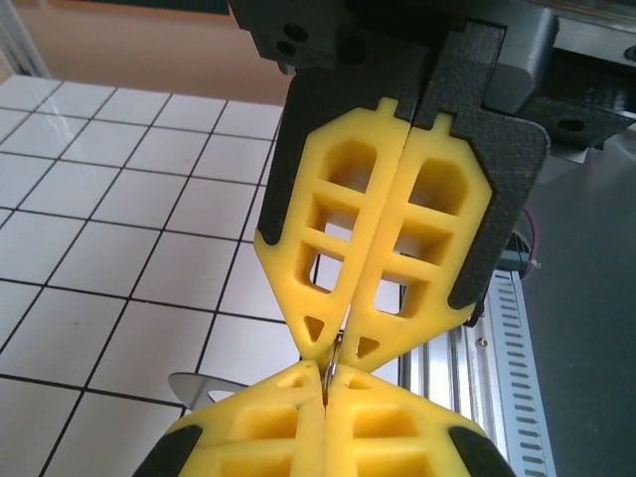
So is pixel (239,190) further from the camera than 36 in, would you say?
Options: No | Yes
No
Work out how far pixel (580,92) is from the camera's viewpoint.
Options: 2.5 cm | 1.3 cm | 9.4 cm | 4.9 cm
9.4 cm
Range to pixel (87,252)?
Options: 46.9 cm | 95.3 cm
46.9 cm
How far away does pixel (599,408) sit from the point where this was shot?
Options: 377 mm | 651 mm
377 mm
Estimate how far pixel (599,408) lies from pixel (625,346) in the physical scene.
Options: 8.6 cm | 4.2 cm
8.6 cm
